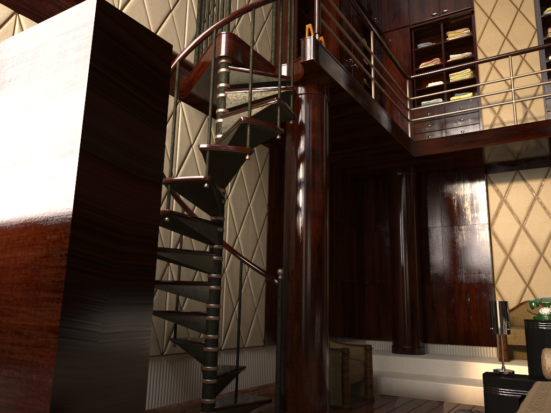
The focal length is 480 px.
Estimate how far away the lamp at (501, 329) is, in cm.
263.7
